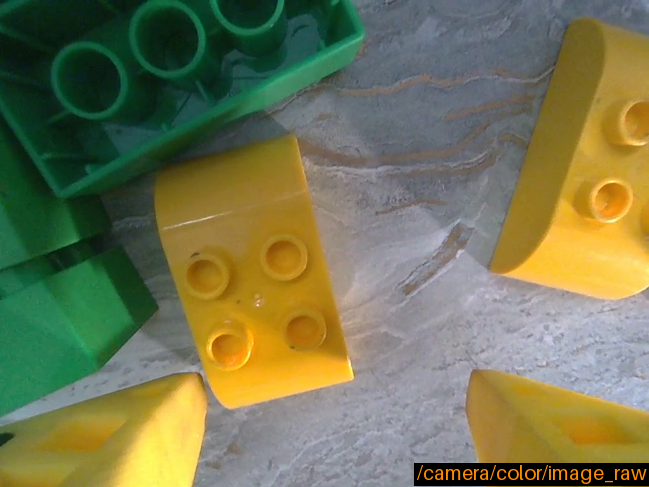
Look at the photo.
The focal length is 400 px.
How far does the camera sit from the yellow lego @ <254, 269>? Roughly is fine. It's about 0.08 meters away.
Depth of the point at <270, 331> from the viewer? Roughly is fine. 0.08 meters from the camera.
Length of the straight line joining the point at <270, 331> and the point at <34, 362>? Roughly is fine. Close to 0.04 meters.
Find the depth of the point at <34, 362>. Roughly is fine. I'd estimate 0.07 meters.
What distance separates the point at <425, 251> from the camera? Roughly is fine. Depth: 0.10 meters.
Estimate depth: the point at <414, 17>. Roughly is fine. The camera is 0.09 meters from the point at <414, 17>.
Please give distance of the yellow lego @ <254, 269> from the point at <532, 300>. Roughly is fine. I get 0.08 meters.
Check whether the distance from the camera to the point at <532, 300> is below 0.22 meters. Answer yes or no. Yes.
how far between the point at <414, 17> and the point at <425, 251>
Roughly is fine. They're about 0.06 meters apart.
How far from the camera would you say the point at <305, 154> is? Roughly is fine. Approximately 0.10 meters.
